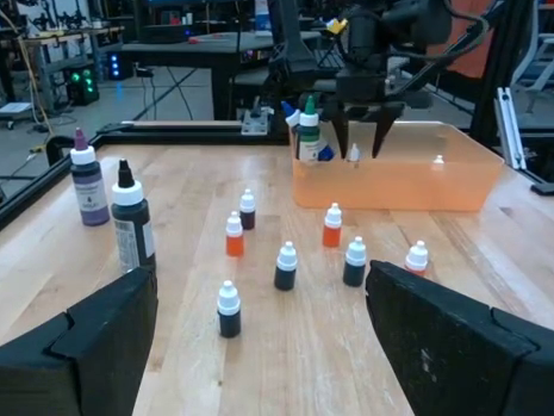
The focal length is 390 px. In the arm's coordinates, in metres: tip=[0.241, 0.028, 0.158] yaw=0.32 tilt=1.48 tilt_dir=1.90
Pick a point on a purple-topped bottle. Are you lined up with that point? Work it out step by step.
Purple-topped bottle: at (87, 182)
Where the gripper would land if it went straight down: below the image
Gap right in the image ≈ -0.177 m
Gap up in the image ≈ 0.338 m
Image right, in the arm's axes = (cos(yaw), sin(yaw)) = (cos(0.32), sin(0.32)) = (0.949, 0.315)
Image up, in the arm's axes = (-sin(yaw), cos(yaw)) = (-0.315, 0.949)
Move = gap right · image right + gap up · image up = -0.177 · (0.949, 0.315) + 0.338 · (-0.315, 0.949) = (-0.274, 0.265) m
Goal = tip + move = (0.241, 0.028) + (-0.274, 0.265) = (-0.033, 0.293) m
Distance to move = √((-0.274)² + 0.265²) = 0.381 m
Lined up (within 0.02 m)? 0.381 ≥ 0.02, so no
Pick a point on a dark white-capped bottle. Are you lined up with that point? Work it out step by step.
Dark white-capped bottle: at (131, 223)
Where the gripper would land if it went straight down: below the image
Gap right in the image ≈ -0.099 m
Gap up in the image ≈ 0.227 m
Image right, in the arm's axes = (cos(yaw), sin(yaw)) = (cos(0.32), sin(0.32)) = (0.949, 0.315)
Image up, in the arm's axes = (-sin(yaw), cos(yaw)) = (-0.315, 0.949)
Move = gap right · image right + gap up · image up = -0.099 · (0.949, 0.315) + 0.227 · (-0.315, 0.949) = (-0.165, 0.184) m
Goal = tip + move = (0.241, 0.028) + (-0.165, 0.184) = (0.076, 0.212) m
Distance to move = √((-0.165)² + 0.184²) = 0.247 m
Lined up (within 0.02 m)? 0.247 ≥ 0.02, so no
